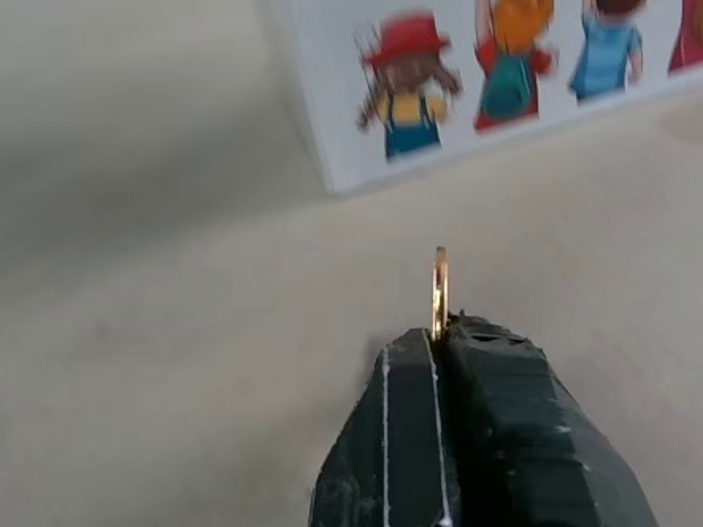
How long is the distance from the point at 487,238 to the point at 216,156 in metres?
0.11

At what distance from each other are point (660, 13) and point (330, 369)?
0.474ft

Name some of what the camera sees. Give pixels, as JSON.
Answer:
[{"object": "thin gold coin", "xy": [438, 289]}]

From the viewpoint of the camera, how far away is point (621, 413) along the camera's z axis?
12.9cm

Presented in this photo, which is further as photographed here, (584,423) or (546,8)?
(546,8)

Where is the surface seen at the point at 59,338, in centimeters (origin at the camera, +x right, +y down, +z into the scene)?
(-8.2, 2.1, 17.8)

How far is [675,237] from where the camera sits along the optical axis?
165 millimetres

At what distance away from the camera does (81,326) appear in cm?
18.0

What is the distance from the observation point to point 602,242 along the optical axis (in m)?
0.17

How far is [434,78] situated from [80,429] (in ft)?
0.43

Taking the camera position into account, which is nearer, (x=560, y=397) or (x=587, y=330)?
(x=560, y=397)

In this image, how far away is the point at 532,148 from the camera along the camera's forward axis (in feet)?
0.66

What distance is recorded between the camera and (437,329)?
0.10m

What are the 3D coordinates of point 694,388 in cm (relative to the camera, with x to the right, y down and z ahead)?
(7.4, 2.7, 13.1)

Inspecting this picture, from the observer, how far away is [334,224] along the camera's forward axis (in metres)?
0.19

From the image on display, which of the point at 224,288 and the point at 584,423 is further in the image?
the point at 224,288

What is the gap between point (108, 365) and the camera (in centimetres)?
16.7

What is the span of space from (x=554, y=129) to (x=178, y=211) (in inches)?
5.00
